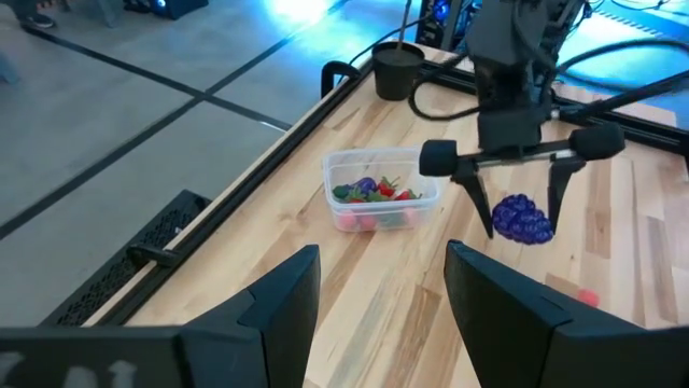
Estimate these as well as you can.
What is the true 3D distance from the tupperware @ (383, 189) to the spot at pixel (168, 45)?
2.91m
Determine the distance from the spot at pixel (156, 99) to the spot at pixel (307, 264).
2.57m
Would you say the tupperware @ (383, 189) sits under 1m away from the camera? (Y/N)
Y
